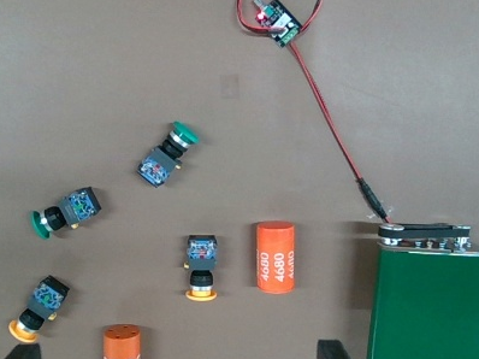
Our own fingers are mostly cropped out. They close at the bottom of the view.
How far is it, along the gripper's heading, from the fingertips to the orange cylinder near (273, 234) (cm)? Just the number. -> 39.3
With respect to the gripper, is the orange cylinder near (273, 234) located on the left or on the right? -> right
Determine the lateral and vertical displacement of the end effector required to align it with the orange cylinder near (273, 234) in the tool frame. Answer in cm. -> right: 8.3, then down: 4.2
